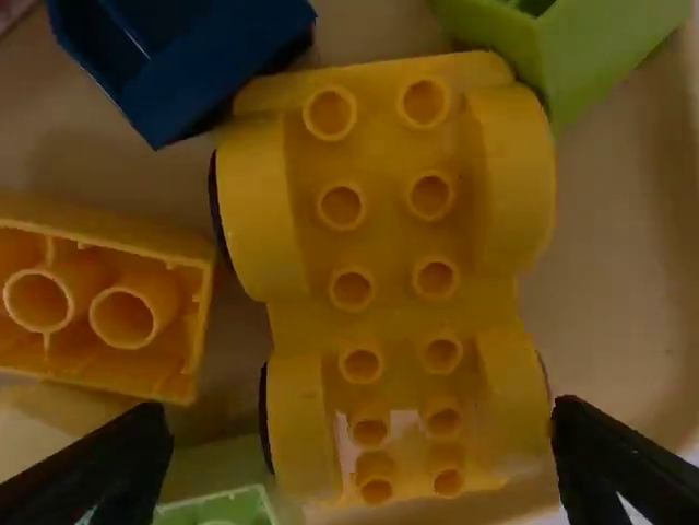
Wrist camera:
Compared with the fingertips, the dark blue block located at (x=180, y=54) sits off to the side by 1.1 inches left.
Depth aside, aligning with the yellow block located at (x=97, y=300) needs a move of 2.0 inches left and 1.2 inches up.
In the end effector frame, the vertical misalignment between the approach axis and the dark blue block located at (x=180, y=54) is 2.9 inches up.
